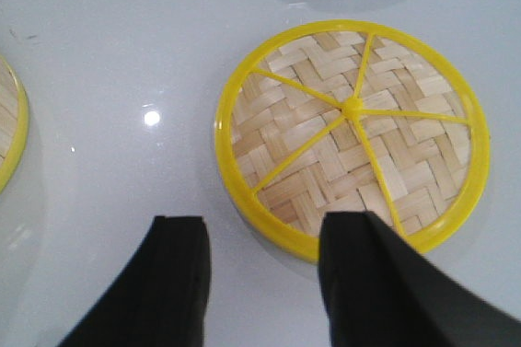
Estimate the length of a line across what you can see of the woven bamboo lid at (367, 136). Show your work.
Actual span ≈ 21.9 cm
Endpoints: (216, 149), (486, 127)
Apparent span = √((486 − 216)² + (149 − 127)²) = 271 px
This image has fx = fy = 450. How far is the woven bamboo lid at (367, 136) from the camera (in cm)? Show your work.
Depth = focal length × actual span ÷ apparent span = 450 × 21.9 ÷ 271 = 36.4 cm
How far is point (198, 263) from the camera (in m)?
0.089
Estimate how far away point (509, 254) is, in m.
0.340
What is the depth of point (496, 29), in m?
0.440
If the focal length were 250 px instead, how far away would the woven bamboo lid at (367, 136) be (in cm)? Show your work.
Depth = focal length × actual span ÷ apparent span = 250 × 21.9 ÷ 271 = 20.2 cm
